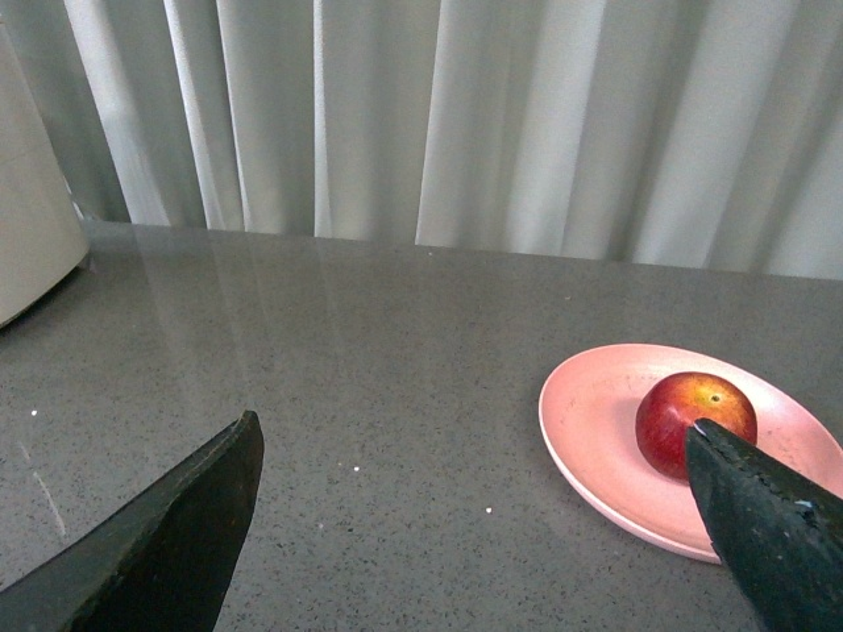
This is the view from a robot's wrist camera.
Tell me the sideways distance I'd have to cover to line up with the apple at [685, 412]. (in centimeters) Format: JSON Positive means right. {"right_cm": 17.7}
